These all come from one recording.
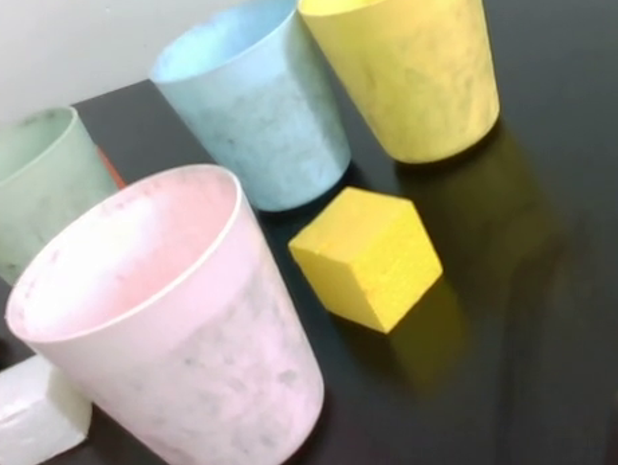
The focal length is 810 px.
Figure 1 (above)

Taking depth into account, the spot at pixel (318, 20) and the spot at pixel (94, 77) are 423 mm apart.
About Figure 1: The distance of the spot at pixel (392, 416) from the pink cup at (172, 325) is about 89 mm.
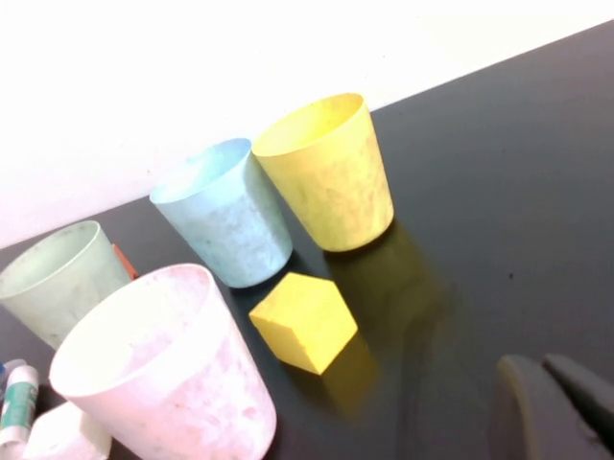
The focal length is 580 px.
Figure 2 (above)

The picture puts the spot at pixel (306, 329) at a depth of 293 mm.
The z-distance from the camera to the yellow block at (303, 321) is 291 mm.
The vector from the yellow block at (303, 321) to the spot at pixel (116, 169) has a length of 481 mm.
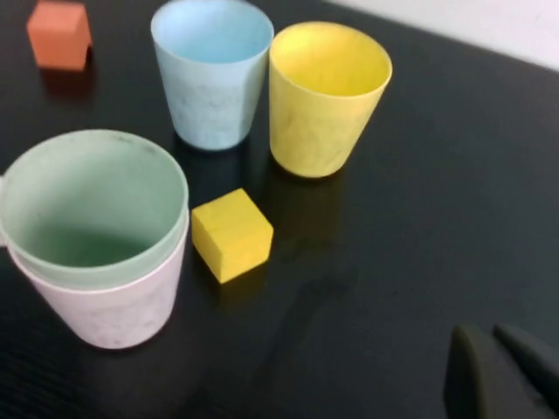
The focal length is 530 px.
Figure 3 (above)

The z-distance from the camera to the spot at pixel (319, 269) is 342 mm.
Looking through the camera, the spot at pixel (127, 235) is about 303 mm away.
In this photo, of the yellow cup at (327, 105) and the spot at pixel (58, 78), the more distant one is the spot at pixel (58, 78).
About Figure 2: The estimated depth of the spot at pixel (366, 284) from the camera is 352 mm.
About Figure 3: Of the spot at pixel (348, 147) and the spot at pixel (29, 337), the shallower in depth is the spot at pixel (29, 337).
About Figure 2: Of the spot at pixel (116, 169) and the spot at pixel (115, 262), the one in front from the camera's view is the spot at pixel (115, 262).
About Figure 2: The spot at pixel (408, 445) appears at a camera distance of 248 mm.
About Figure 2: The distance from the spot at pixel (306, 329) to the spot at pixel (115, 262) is 171 mm.
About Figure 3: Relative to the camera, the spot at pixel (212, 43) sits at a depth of 387 mm.
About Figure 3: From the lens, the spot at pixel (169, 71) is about 337 mm away.
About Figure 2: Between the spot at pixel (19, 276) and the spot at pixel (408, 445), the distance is 292 mm.
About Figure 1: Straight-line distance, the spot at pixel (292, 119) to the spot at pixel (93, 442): 161 mm.
